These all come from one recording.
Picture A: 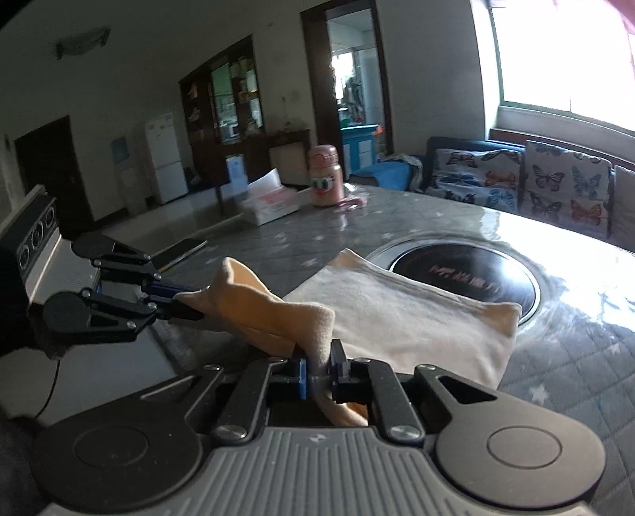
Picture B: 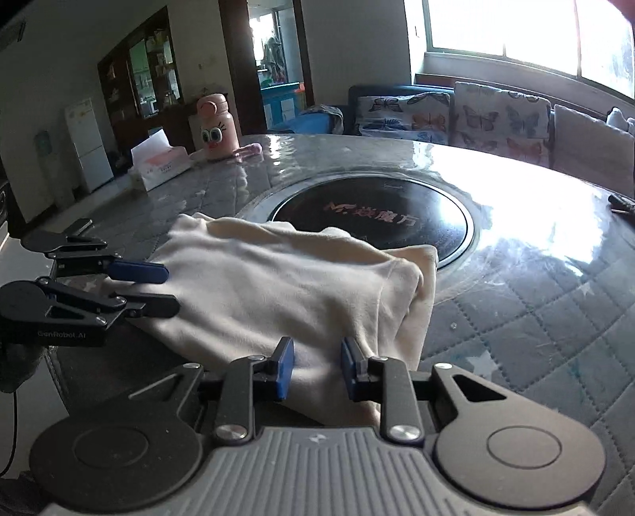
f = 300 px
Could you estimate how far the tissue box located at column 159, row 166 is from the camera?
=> 52.3 centimetres
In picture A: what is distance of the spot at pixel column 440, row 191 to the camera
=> 162.6 centimetres
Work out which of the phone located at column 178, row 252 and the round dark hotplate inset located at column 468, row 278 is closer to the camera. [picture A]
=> The round dark hotplate inset
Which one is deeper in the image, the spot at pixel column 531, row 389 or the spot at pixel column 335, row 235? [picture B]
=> The spot at pixel column 335, row 235
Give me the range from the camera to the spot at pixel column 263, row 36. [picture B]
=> 302.0 centimetres
